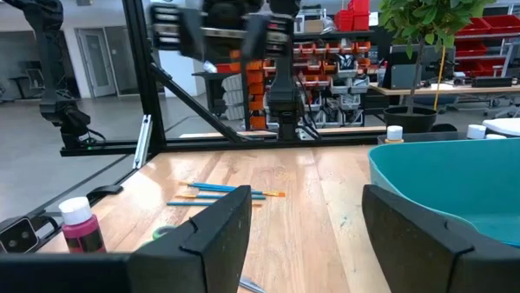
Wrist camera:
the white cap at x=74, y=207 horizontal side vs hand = left
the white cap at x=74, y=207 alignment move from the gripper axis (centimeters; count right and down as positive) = (-20.0, 8.6)
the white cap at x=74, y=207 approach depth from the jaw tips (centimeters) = 12.6
